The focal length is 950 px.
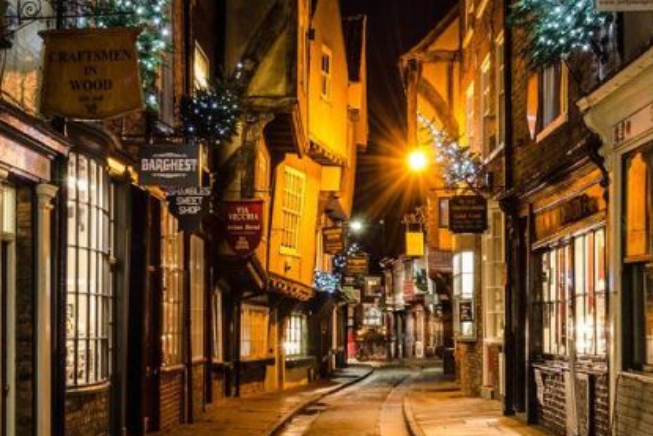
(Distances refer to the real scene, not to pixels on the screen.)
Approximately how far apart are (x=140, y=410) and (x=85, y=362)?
3.19 metres

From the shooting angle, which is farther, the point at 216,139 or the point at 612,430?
the point at 216,139

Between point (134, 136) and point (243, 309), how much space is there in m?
11.9

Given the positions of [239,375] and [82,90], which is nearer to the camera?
[82,90]

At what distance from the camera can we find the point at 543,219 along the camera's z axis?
16.0 m

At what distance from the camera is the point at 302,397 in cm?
2526

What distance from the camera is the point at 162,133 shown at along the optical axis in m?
15.5

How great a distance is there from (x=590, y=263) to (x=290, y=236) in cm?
1564

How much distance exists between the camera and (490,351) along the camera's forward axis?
70.8 feet

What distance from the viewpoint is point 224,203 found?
20.9 meters

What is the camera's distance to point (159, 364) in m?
15.2

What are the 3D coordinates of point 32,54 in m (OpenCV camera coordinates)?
(-3.01, -1.67, 9.66)

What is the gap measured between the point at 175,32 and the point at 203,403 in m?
7.61

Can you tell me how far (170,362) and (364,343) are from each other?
51.1m

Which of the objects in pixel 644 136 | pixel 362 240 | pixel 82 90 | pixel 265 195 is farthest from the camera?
pixel 362 240

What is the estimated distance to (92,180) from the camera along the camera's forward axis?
467 inches

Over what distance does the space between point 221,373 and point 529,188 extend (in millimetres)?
9507

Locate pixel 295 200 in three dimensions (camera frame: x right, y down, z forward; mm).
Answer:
(-953, -512, 28524)

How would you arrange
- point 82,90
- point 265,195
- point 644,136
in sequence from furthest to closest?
point 265,195 > point 644,136 > point 82,90

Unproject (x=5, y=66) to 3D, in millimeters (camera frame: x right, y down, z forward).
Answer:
(-3040, -1430, 8924)

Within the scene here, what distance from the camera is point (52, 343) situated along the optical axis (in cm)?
980

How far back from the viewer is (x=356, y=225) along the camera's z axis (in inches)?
1815

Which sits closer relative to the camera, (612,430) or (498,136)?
(612,430)
